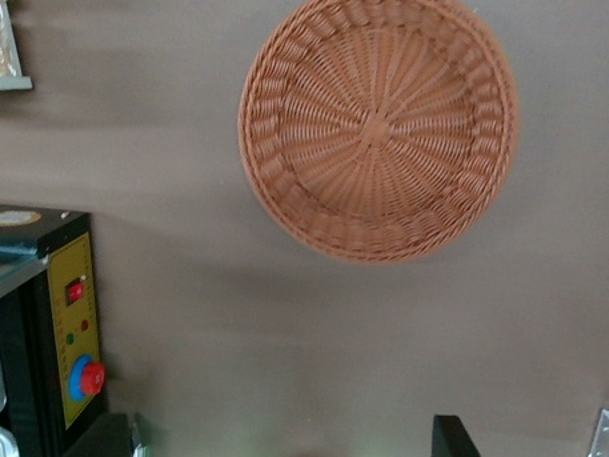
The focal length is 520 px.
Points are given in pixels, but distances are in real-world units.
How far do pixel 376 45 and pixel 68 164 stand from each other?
399 mm

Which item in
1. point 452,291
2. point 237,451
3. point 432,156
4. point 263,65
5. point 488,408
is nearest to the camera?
point 263,65

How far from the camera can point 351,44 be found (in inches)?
22.41

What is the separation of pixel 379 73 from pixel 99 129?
1.114 feet

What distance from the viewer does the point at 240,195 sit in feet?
2.11

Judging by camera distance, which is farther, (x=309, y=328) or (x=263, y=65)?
(x=309, y=328)

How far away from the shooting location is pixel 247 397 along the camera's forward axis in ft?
2.38

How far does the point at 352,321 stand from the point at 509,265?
21.2cm

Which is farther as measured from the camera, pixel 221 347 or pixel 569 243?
pixel 221 347

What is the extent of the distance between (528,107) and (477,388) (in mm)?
371

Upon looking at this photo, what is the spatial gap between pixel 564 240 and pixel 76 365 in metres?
0.63

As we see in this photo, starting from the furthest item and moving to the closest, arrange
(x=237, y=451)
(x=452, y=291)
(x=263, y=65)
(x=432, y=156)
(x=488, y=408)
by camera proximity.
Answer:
(x=237, y=451) → (x=488, y=408) → (x=452, y=291) → (x=432, y=156) → (x=263, y=65)

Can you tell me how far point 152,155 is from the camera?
2.104ft

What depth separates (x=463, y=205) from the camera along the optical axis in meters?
0.58

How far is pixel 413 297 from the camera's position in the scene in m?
0.66

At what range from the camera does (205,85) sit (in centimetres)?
61.1

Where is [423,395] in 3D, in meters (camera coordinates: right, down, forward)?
(0.164, 0.231, 0.697)

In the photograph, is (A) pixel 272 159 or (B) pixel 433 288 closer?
(A) pixel 272 159

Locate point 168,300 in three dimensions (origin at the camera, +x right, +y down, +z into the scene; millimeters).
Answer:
(-182, 97, 695)

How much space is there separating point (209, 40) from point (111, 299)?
360 millimetres

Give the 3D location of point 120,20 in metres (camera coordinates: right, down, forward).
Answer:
(-0.207, -0.233, 0.601)

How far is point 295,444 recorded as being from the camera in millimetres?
741

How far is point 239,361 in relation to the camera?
71.1 centimetres
